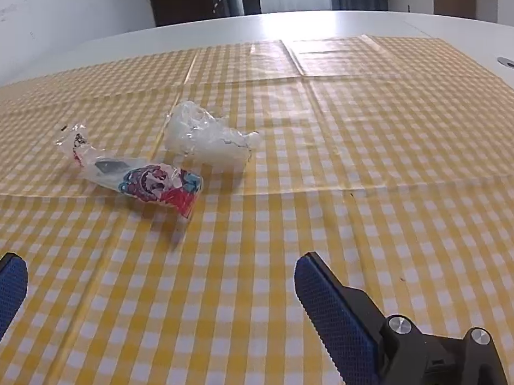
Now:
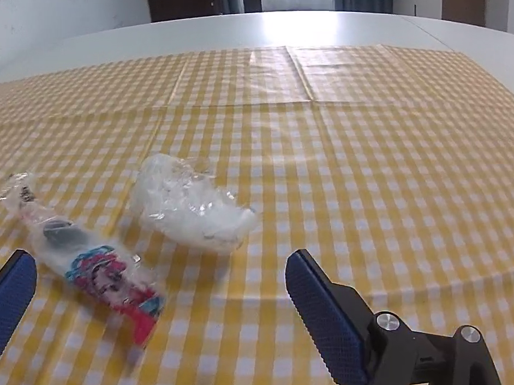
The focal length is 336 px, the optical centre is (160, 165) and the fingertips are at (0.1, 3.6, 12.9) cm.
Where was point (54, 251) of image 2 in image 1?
[107, 174]
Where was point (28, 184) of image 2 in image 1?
[80, 132]
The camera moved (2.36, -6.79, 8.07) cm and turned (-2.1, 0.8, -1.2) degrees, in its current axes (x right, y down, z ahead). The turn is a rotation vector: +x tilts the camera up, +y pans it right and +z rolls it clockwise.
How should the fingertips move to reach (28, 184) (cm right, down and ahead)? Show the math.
Same point in image 1: (80, 132)
Lens distortion: small
With the camera's turn undone = (80, 132) rotated by (2.1, -0.8, 1.2) degrees = (76, 118)
Shift in y = 118 - 184 = -66 px
Pixels from centre = 118 - 165 = -47 px
Depth = (focal length * move down - pixels from centre * move ahead) / shift = (336 * (-6.79) - (-47) * 8.07) / (-66) = (-2281.44 - (-379.29)) / (-66) = -1902.15 / (-66) = 28.8 cm
Right of the camera: about -12.1 cm
Down from the camera: about 1.7 cm
Offset = (right, down, depth) - fingertips = (-12.1, 1.7, 28.8) - (0.1, 3.6, 12.9) = (-12.2, -1.9, 15.9) cm
Between the fingers? no
